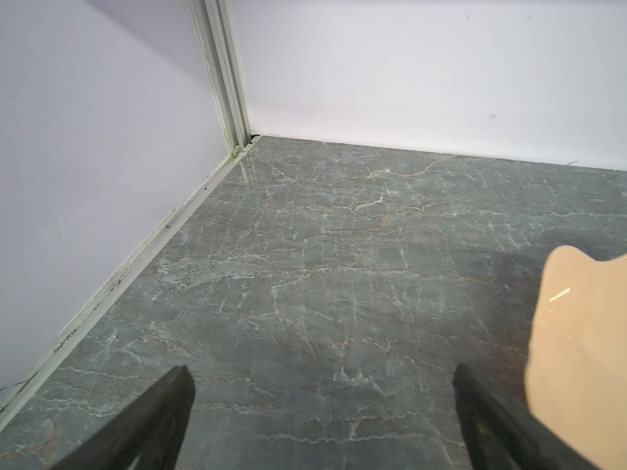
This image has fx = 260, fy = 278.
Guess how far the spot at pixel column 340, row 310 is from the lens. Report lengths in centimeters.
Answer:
About 22 cm.
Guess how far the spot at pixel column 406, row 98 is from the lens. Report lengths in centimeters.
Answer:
About 38 cm.
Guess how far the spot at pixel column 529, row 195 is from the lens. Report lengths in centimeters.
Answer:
About 31 cm.
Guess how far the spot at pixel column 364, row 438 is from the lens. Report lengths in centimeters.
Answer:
About 16 cm.
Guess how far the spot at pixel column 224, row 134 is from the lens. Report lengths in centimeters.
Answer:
About 45 cm.
